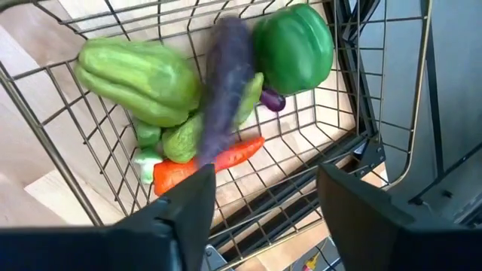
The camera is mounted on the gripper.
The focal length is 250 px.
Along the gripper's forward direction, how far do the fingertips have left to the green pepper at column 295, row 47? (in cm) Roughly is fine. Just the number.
14
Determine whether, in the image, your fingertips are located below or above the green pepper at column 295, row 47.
below
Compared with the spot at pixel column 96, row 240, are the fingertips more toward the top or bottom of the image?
top
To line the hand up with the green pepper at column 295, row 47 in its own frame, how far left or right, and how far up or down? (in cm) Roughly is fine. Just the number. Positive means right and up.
4, 5
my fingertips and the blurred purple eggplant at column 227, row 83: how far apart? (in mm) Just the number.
138
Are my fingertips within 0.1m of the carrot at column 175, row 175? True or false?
false
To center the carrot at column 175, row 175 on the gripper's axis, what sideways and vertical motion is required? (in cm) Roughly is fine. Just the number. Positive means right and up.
-8, -8
